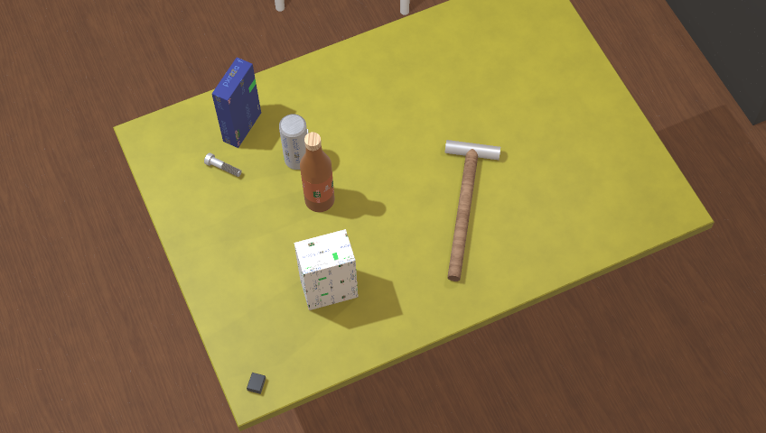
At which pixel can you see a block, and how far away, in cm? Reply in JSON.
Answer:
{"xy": [256, 382], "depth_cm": 232.6}

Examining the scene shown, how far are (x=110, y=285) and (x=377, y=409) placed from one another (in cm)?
80.7

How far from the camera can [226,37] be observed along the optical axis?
380.3cm

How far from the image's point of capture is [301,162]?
7.839 ft

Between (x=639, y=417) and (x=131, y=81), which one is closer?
(x=639, y=417)

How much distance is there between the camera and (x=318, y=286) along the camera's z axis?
7.629ft

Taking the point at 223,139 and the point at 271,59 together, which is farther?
the point at 271,59

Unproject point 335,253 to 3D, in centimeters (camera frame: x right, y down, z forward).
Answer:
(-8.6, 6.6, 228.2)

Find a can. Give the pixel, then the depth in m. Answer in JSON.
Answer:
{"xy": [293, 139], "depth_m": 2.443}

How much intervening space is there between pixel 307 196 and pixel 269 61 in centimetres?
137.7

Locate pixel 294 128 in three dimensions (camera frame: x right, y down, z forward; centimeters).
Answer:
(-17.2, -17.0, 244.0)

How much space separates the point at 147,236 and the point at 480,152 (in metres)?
1.29

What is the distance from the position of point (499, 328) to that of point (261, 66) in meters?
1.08

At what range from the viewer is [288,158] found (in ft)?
8.25

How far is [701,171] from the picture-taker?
3569mm

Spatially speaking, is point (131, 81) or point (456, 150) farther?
point (131, 81)

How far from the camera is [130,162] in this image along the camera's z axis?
256.4cm

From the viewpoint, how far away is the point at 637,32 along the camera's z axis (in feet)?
12.45

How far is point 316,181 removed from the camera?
7.862ft
